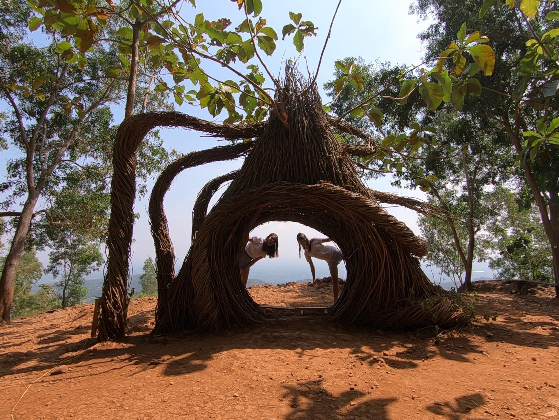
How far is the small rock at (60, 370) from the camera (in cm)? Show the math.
Opposite edges: (50, 371), (68, 368)
Actual size ≈ 14.0 cm
Apparent size = √((68 − 50)² + (371 − 368)²) = 18 px
Focal length ≈ 300 px
Distance from the camera = focal length × actual size / apparent size = 300 × 14.0 / 18 = 233.3 cm
